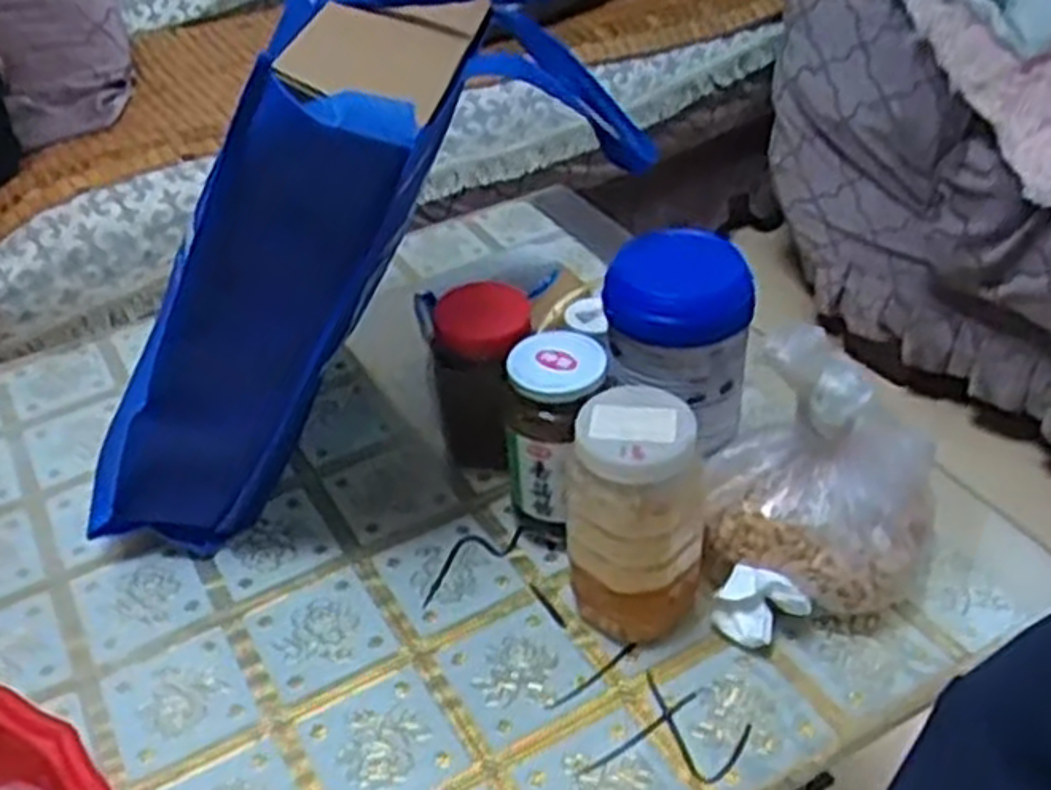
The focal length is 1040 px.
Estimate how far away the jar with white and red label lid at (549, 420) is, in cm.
72.5
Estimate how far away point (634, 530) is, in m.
0.620
